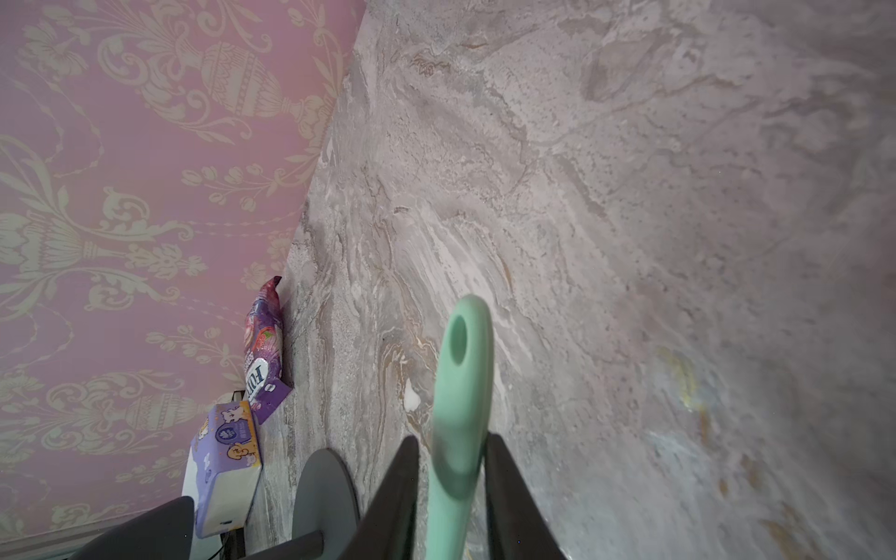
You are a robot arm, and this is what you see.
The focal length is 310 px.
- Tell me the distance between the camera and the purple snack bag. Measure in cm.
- That's 41.5 centimetres.
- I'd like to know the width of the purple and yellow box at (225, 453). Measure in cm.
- I'd put it at 8.6 centimetres.
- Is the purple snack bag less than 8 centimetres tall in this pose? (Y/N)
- Y
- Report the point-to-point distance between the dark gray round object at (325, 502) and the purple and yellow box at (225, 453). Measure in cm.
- It's about 24.8 centimetres.
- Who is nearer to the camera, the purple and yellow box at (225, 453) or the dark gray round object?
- The dark gray round object sits closer.
